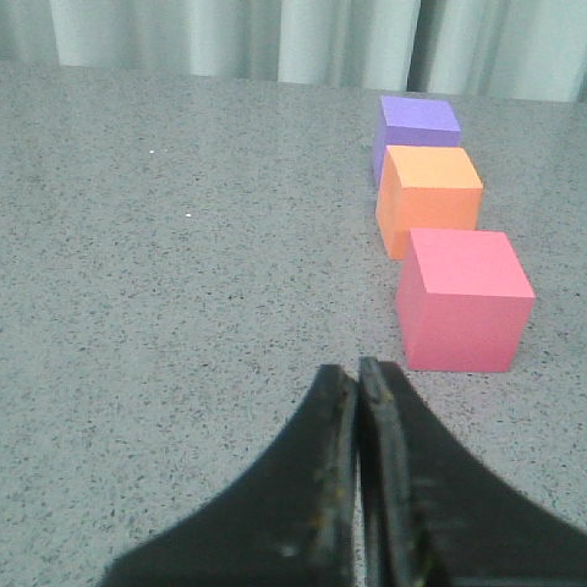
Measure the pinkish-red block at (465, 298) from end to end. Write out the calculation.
Actual size ~ 8.3 cm
Edge pixels: (461, 371), (469, 231)
Apparent size = sqrt((469 - 461)**2 + (371 - 231)**2) = 140 px
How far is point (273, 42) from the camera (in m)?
0.683
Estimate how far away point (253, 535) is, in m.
0.062
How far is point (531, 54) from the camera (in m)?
0.709
